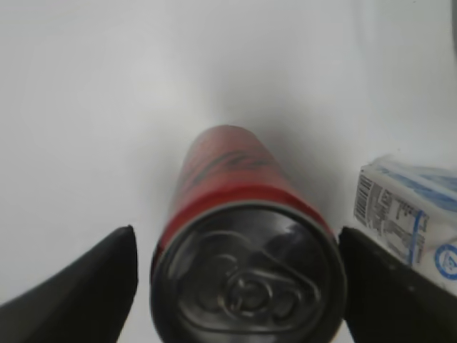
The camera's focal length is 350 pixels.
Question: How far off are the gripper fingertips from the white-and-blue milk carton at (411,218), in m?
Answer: Estimated at 0.104 m.

